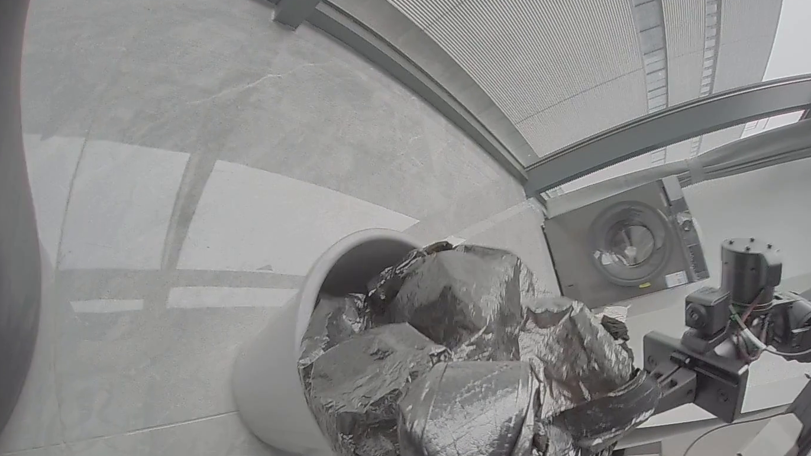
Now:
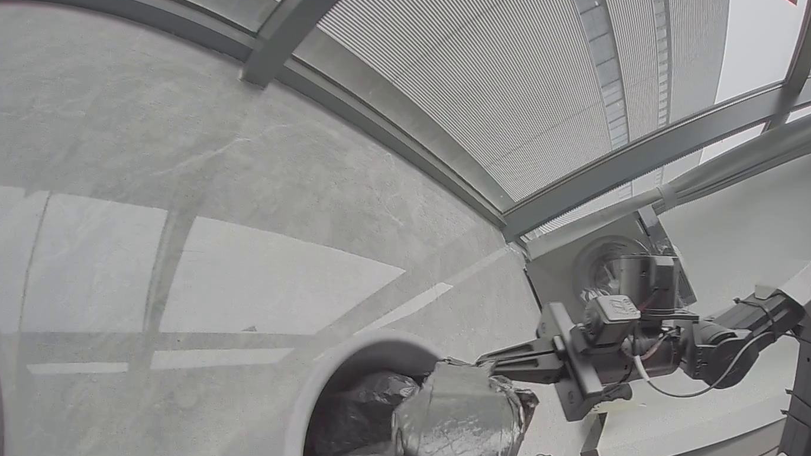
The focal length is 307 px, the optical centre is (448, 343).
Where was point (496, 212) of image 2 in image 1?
[519, 166]
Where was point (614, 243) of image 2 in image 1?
[633, 209]
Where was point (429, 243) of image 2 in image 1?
[447, 187]
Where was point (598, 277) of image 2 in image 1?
[616, 242]
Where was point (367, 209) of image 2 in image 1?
[389, 148]
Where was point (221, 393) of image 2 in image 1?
[243, 295]
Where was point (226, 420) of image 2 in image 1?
[245, 319]
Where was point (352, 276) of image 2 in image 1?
[370, 208]
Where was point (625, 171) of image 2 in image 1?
[654, 139]
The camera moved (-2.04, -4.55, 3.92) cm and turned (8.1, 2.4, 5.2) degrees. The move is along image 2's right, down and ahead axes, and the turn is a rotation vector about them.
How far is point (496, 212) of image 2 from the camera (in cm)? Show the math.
In image 1: (519, 166)
Lens distortion: too large to triangulate
Depth by eye ≈ 158.5 cm
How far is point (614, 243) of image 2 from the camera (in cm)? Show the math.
In image 1: (633, 209)
Lens distortion: too large to triangulate
Depth by eye ≈ 149.2 cm
